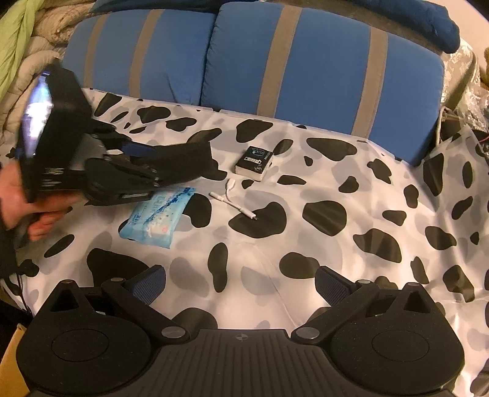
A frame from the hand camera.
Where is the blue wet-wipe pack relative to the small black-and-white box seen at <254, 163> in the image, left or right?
left

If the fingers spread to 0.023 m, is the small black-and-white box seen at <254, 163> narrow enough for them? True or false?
false

